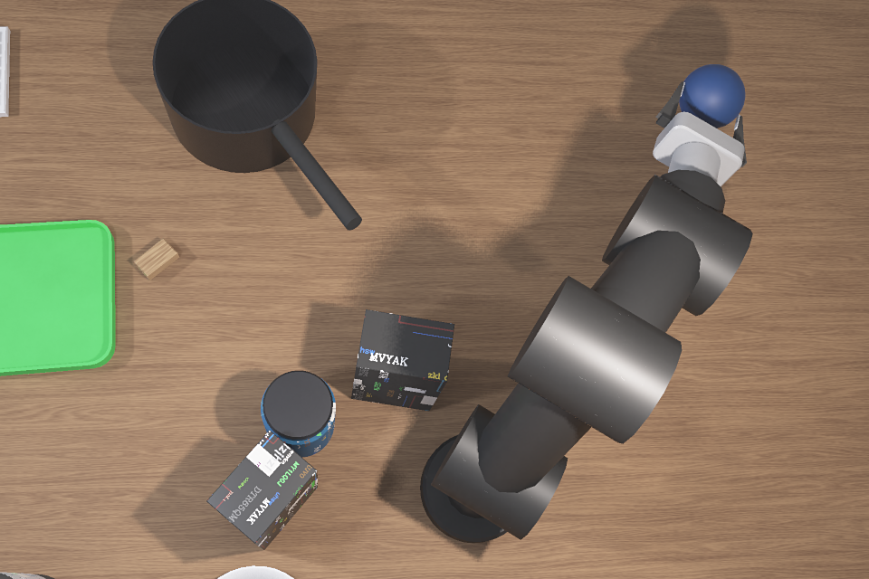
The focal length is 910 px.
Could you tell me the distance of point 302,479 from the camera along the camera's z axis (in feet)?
3.041

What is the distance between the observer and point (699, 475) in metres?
1.145

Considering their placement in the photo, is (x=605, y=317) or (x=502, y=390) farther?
(x=502, y=390)

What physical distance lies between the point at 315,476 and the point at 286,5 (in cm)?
69.0

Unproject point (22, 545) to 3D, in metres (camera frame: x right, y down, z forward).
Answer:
(-0.467, 0.290, 1.026)

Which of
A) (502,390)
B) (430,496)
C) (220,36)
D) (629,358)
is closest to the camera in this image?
(629,358)

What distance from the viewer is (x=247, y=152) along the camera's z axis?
1.143 metres

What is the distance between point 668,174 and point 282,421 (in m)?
0.479

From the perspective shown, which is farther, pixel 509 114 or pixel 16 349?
pixel 509 114

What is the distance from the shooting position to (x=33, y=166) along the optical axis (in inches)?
46.00

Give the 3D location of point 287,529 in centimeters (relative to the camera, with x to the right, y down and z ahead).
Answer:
(-17.3, 28.2, 106.5)

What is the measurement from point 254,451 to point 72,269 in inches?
15.12

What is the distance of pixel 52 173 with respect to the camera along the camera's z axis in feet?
3.833

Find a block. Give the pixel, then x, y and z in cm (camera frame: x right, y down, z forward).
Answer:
(157,259), at (-34.6, -3.8, 113.0)

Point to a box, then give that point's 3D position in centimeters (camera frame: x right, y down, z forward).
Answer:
[402, 360], at (-3.4, 7.6, 97.0)

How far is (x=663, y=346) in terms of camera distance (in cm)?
71.3

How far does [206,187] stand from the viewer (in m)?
1.187

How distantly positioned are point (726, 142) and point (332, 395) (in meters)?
0.504

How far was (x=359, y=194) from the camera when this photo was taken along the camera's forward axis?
47.63 inches
